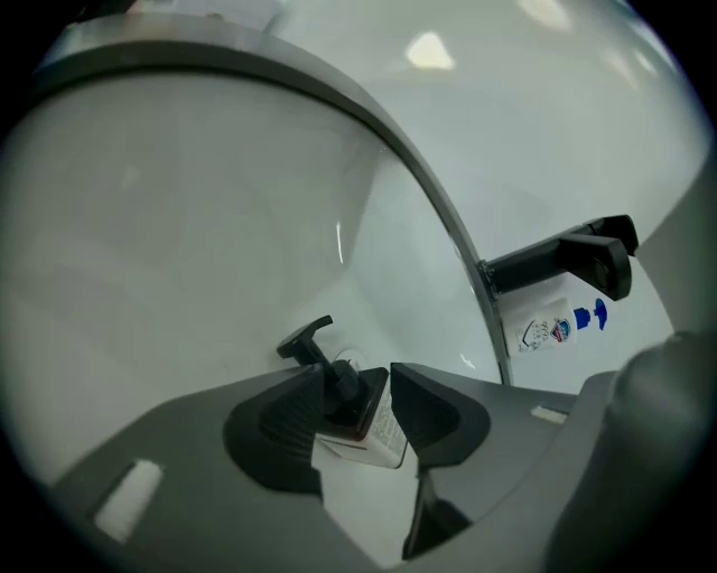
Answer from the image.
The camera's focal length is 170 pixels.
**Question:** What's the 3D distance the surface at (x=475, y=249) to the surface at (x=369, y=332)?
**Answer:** Around 0.219 m.

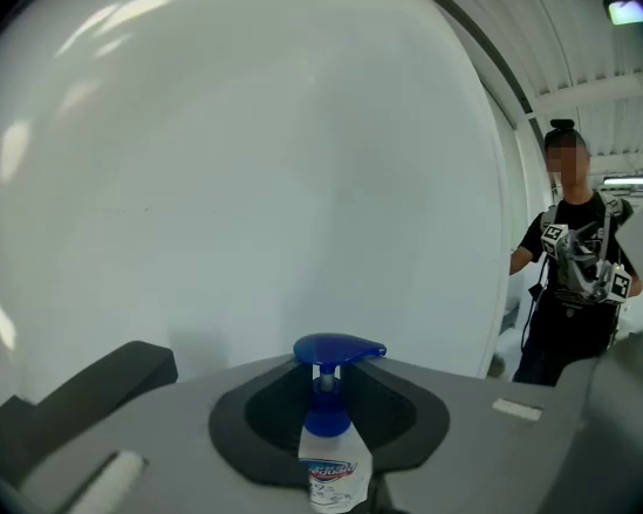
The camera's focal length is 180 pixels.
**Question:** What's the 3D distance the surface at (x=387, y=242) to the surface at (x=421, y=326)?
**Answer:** Around 0.132 m.

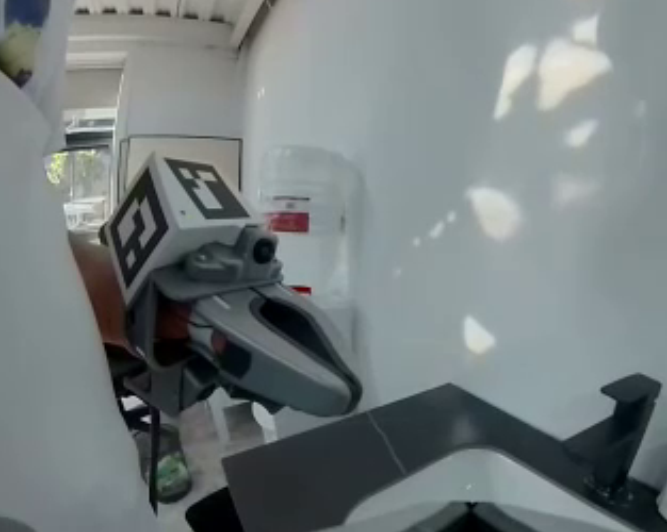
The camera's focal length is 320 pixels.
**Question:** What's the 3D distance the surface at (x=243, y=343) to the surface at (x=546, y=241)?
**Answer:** Around 0.481 m.

